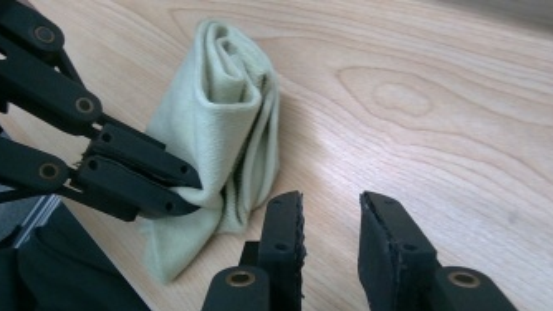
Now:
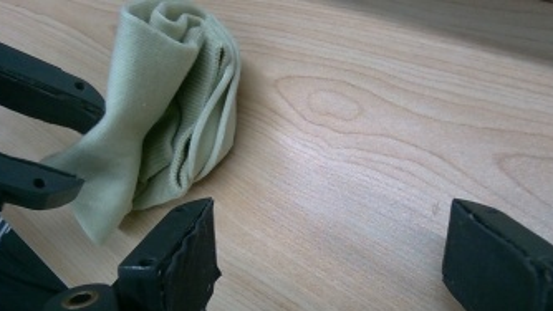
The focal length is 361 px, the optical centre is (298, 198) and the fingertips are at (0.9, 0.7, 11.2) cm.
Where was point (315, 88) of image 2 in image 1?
[381, 80]
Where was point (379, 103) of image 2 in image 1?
[453, 99]
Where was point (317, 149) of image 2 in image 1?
[381, 145]
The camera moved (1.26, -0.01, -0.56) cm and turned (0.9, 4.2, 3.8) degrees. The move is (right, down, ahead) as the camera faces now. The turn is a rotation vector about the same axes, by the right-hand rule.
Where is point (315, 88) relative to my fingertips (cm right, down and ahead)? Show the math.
Same point in image 1: (381, 80)
Lens distortion: small
Corrected for the turn = (381, 80) rotated by (-0.9, -4.2, -3.8) degrees = (346, 83)
Parallax in x = 346 − 315 = 31 px
Pixels from centre = 346 − 298 = 48 px
Depth = (focal length × move right − pixels from centre × move ahead) ÷ parallax = (361 × 1.26 − 48 × (-0.56)) ÷ 31 = (454.86 − (-26.88)) ÷ 31 = 481.74 ÷ 31 = 15.5 cm
Right of the camera = (x − centre x) × depth ÷ focal length = (315 − 298) × 15.5 ÷ 361 = 0.7 cm
Down from the camera = (y − centre y) × depth ÷ focal length = (88 − 198) × 15.5 ÷ 361 = -4.7 cm
From the fingertips = (right, down, depth) − fingertips = (0.7, -4.7, 15.5) − (0.9, 0.7, 11.2) = (-0.2, -5.4, 4.3) cm
Between the fingers? no
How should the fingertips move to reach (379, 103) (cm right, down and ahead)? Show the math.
Same point in image 1: (453, 99)
Lens distortion: small
Corrected for the turn = (453, 99) rotated by (-0.9, -4.2, -3.8) degrees = (416, 99)
Parallax in x = 416 − 379 = 37 px
Pixels from centre = 416 − 298 = 118 px
Depth = (focal length × move right − pixels from centre × move ahead) ÷ parallax = (361 × 1.26 − 118 × (-0.56)) ÷ 37 = (454.86 − (-66.08)) ÷ 37 = 520.94 ÷ 37 = 14.1 cm
Right of the camera = (x − centre x) × depth ÷ focal length = (379 − 298) × 14.1 ÷ 361 = 3.2 cm
Down from the camera = (y − centre y) × depth ÷ focal length = (103 − 198) × 14.1 ÷ 361 = -3.7 cm
From the fingertips = (right, down, depth) − fingertips = (3.2, -3.7, 14.1) − (0.9, 0.7, 11.2) = (2.3, -4.4, 2.9) cm
Between the fingers? no
